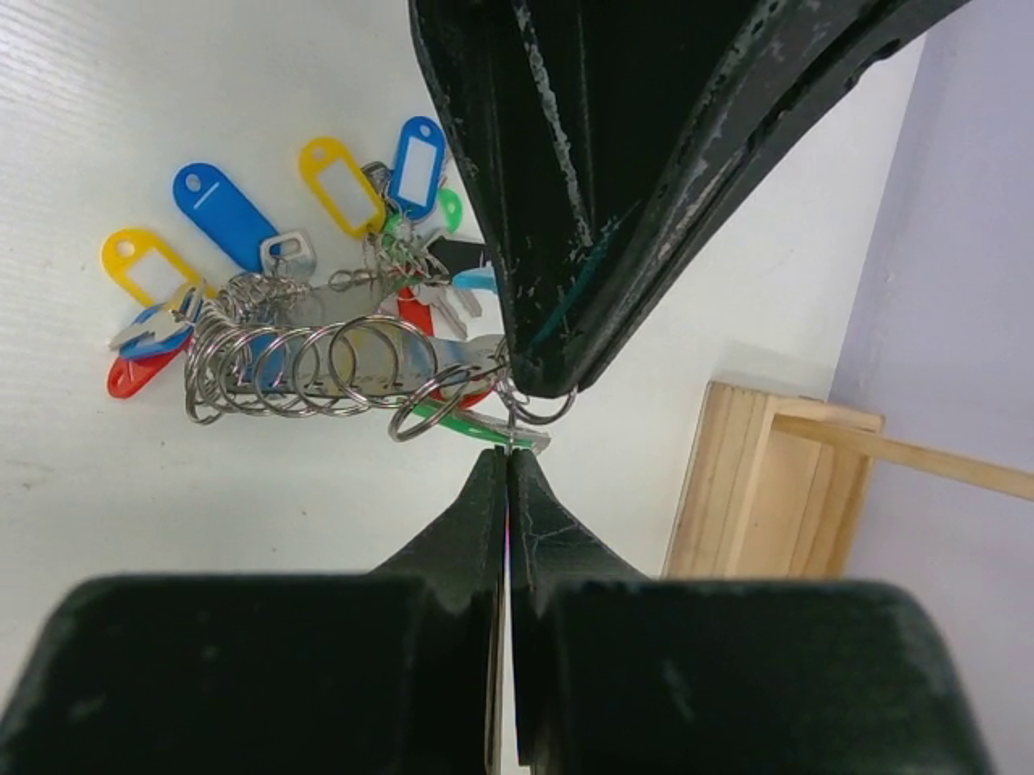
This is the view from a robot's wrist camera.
<question>With col = int(2 * x / width), which index would the blue tag at (210,201) get, column 1 or column 0?</question>
<answer>Column 0.</answer>
<question>Should a rope on the blue tag at (210,201) be pulled rightwards to centre it in the frame?</question>
<answer>Yes.</answer>
